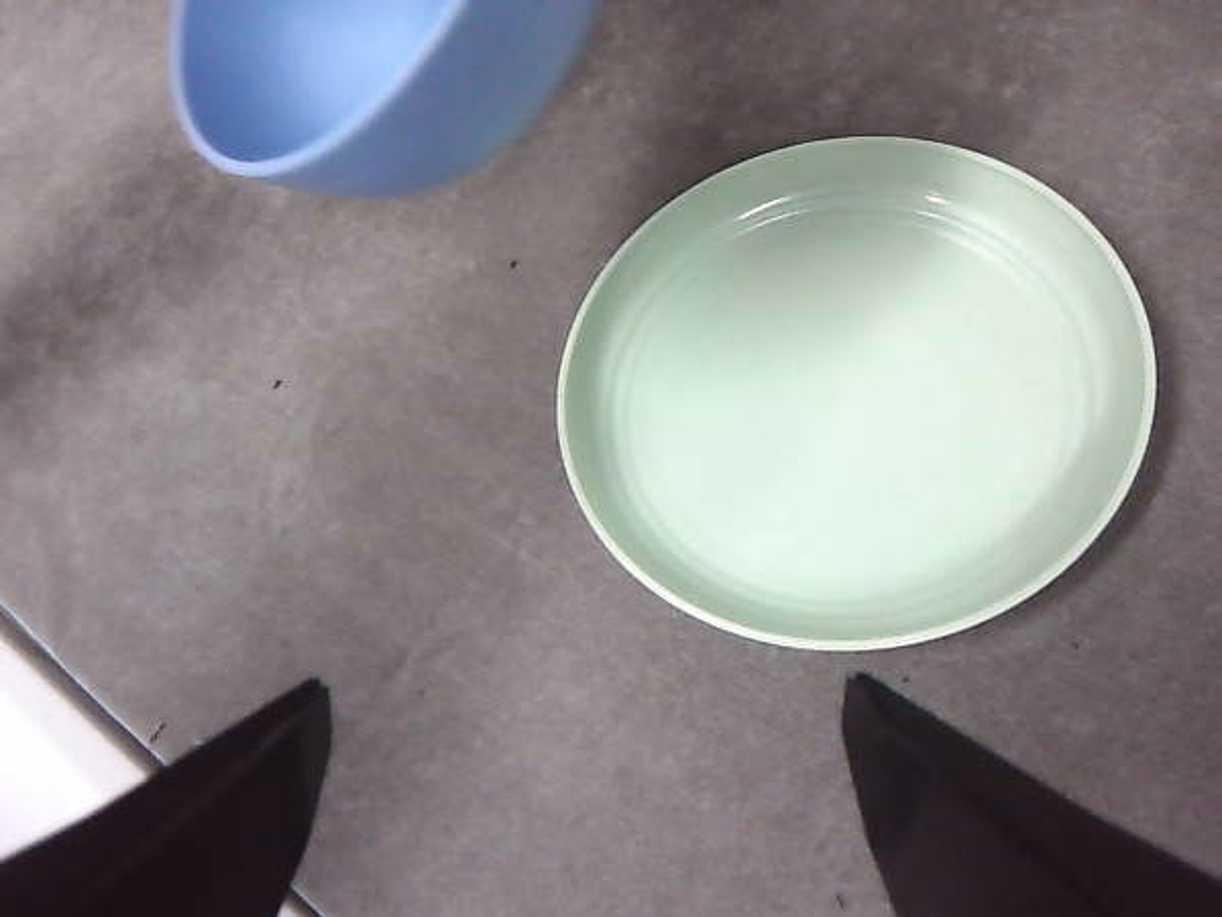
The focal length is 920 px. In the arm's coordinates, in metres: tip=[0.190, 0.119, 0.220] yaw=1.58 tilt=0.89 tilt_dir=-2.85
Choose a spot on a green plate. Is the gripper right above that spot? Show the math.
Green plate: at (858, 386)
Spot straight below the gripper: (783, 853)
Offset right in the picture ≈ 0.043 m
Offset up in the picture ≈ 0.160 m
Picture right, in the arm's axes = (cos(yaw), sin(yaw)) = (cos(1.58), sin(1.58)) = (-0.009, 1.000)
Picture up, in the arm's axes = (-sin(yaw), cos(yaw)) = (-1.000, -0.009)
Move = offset right × picture right + offset up × picture up = 0.043 × (-0.009, 1.000) + 0.160 × (-1.000, -0.009) = (-0.160, 0.042) m
Target = tip + move = (0.190, 0.119) + (-0.160, 0.042) = (0.030, 0.161) m
Distance to move = √((-0.160)² + 0.042²) = 0.165 m
Lined up (within 0.02 m)? 0.165 ≥ 0.02, so no
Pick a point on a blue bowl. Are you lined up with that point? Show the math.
Blue bowl: at (332, 96)
Spot straight below the gripper: (783, 853)
Offset right in the picture ≈ -0.116 m
Offset up in the picture ≈ 0.233 m
Picture right, in the arm's axes = (cos(yaw), sin(yaw)) = (cos(1.58), sin(1.58)) = (-0.009, 1.000)
Picture up, in the arm's axes = (-sin(yaw), cos(yaw)) = (-1.000, -0.009)
Move = offset right × picture right + offset up × picture up = -0.116 × (-0.009, 1.000) + 0.233 × (-1.000, -0.009) = (-0.232, -0.118) m
Target = tip + move = (0.190, 0.119) + (-0.232, -0.118) = (-0.042, 0.001) m
Distance to move = √((-0.232)² + (-0.118)²) = 0.260 m
Lined up (within 0.02 m)? 0.260 ≥ 0.02, so no
